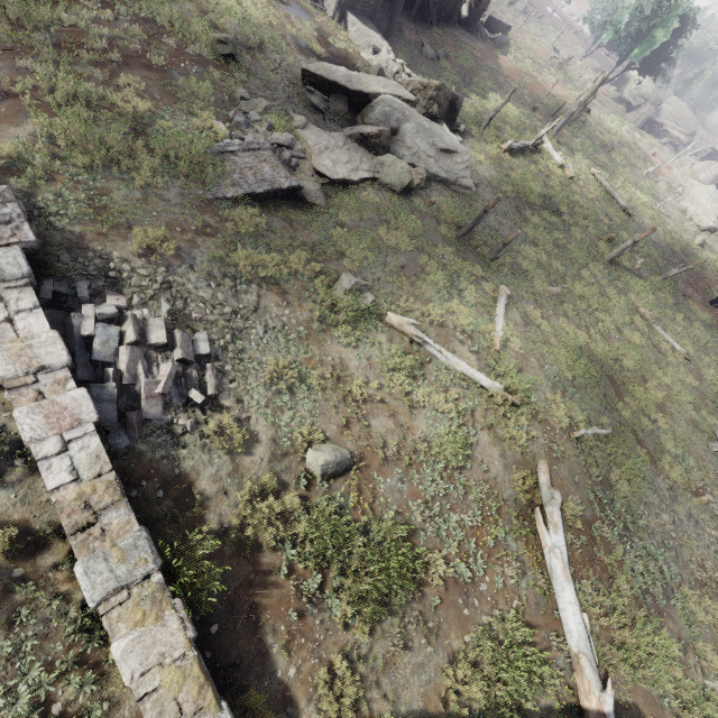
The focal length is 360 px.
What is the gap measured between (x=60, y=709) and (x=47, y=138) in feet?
36.8

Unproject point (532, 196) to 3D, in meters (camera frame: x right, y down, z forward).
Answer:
(10.92, -10.21, 22.61)

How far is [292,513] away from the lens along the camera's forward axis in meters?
7.06

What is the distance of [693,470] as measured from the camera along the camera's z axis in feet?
49.7

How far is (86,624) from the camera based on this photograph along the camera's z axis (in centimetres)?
482

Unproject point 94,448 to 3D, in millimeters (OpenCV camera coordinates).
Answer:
(-3976, 1342, 5402)

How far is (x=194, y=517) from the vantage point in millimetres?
6285

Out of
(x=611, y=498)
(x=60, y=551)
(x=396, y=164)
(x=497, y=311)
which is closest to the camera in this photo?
(x=60, y=551)

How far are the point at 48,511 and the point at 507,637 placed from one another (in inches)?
340

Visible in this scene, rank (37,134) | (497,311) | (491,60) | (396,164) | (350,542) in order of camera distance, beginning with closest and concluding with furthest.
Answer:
(350,542)
(37,134)
(497,311)
(396,164)
(491,60)

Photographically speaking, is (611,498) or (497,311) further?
(497,311)

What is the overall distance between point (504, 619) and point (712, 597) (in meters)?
8.70

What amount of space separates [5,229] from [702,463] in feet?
78.9

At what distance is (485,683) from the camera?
6.77m

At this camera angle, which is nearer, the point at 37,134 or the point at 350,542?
the point at 350,542

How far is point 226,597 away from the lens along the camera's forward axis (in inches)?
236

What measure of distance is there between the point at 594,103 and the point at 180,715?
6643 centimetres

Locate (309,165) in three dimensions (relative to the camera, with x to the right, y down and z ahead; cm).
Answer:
(-191, -740, 1372)

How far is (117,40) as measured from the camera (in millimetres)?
11508

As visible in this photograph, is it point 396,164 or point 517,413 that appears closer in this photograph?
point 517,413

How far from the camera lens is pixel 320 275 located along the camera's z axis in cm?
1124

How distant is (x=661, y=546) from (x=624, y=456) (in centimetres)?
278

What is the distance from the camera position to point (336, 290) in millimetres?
10852
